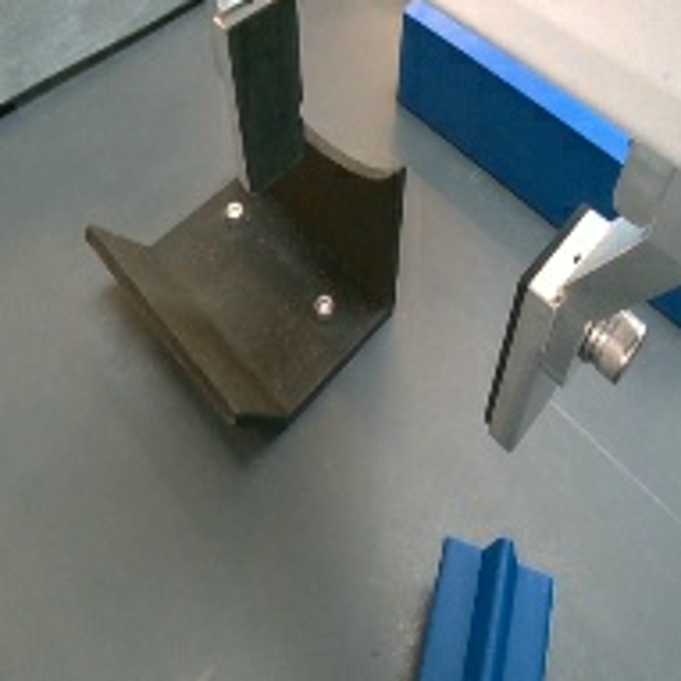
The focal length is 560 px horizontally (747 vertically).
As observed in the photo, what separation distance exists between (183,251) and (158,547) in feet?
0.422

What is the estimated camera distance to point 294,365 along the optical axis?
280 millimetres

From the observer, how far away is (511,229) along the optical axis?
1.095ft

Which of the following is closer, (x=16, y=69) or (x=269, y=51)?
(x=269, y=51)

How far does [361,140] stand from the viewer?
37.3cm

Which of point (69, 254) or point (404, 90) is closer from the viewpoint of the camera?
point (69, 254)

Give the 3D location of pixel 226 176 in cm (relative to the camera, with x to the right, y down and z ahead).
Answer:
(-7.2, -7.7, 35.6)

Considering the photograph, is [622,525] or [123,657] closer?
[123,657]

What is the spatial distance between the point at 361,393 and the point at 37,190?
22.9 cm

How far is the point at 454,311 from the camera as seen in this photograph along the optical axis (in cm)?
30.5

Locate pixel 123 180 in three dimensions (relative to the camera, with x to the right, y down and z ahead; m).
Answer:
(-0.136, -0.075, 0.354)

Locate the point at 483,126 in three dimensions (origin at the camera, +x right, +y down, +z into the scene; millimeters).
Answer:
(88, -99, 345)

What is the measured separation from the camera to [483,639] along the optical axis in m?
0.188

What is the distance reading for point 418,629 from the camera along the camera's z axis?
8.87 inches

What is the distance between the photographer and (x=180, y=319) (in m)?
0.268

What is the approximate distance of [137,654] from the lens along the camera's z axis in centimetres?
22.2

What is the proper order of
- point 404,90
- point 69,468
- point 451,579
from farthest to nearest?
point 404,90 > point 69,468 > point 451,579

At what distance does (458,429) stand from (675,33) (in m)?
0.220

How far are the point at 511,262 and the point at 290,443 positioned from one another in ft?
0.499

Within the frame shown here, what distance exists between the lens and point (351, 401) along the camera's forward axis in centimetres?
27.8

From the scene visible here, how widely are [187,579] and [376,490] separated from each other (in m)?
0.088

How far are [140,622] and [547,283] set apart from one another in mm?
195

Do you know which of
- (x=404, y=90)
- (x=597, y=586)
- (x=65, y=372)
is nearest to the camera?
(x=597, y=586)
